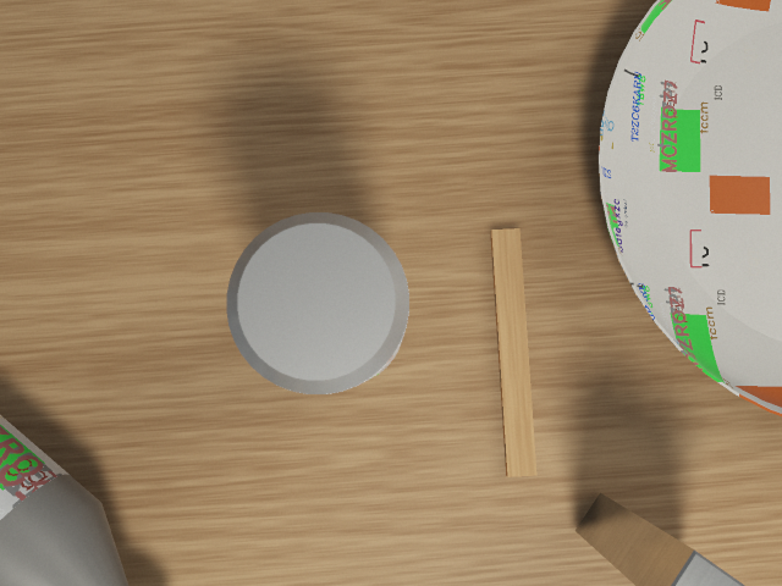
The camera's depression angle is 84 degrees.
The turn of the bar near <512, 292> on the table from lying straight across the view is 87 degrees.
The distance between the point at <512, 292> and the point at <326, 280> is 14.9 cm.
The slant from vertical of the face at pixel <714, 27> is 63 degrees.
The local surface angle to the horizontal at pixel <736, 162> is 0 degrees.
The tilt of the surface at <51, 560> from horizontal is 42 degrees.
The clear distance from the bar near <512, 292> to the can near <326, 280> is 4.2 cm.
